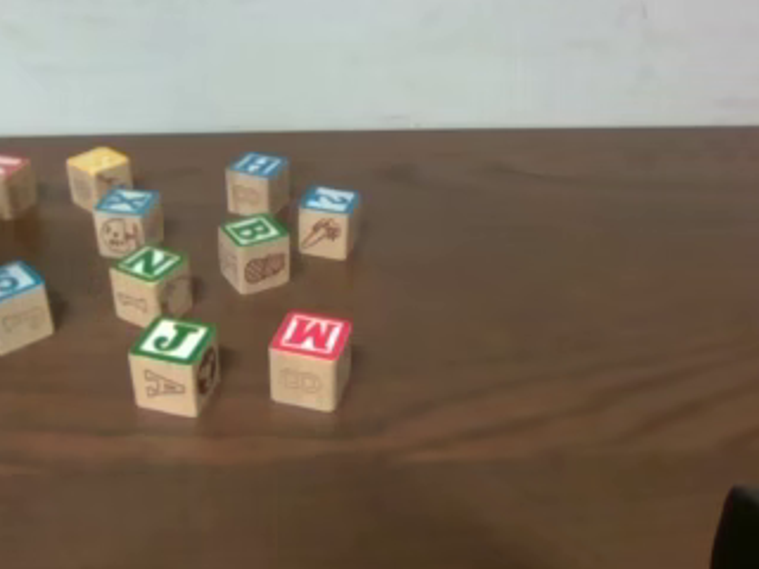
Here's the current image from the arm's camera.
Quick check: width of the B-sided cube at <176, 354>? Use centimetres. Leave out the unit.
4.1
